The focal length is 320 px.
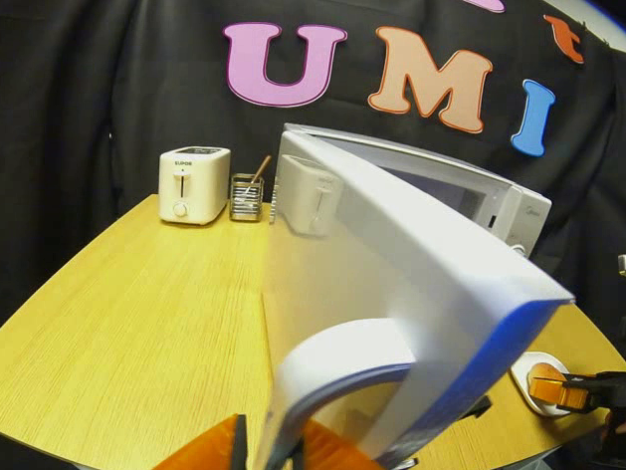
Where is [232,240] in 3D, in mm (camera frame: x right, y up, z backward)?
(-148, -10, -576)

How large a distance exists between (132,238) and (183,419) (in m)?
0.42

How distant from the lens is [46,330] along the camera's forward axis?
25.1 centimetres

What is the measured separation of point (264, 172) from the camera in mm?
809

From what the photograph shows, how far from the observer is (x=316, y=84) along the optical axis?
739 millimetres

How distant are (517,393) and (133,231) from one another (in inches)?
27.75

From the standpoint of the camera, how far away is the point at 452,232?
0.315 feet

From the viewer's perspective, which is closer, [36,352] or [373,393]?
[373,393]

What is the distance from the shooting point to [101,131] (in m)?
0.67

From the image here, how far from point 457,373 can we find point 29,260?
26.42 inches

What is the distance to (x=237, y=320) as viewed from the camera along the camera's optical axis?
0.36 m

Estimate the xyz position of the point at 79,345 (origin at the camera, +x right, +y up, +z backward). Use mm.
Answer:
(-245, -124, -248)

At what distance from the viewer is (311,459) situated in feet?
0.28

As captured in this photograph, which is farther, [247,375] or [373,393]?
[247,375]

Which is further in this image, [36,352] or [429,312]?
[36,352]

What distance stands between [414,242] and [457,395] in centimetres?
5.4

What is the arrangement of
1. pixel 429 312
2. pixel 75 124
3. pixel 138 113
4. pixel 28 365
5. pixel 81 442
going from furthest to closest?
pixel 138 113 > pixel 75 124 > pixel 28 365 > pixel 81 442 > pixel 429 312

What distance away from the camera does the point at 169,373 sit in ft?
0.82

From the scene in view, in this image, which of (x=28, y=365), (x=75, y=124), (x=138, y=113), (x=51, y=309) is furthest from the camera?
(x=138, y=113)

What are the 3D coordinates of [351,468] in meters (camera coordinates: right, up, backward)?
(0.017, -0.088, -0.080)

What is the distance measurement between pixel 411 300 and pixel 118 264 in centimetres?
46.5

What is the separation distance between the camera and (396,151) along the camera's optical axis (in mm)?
387

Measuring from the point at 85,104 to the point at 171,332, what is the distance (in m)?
0.69
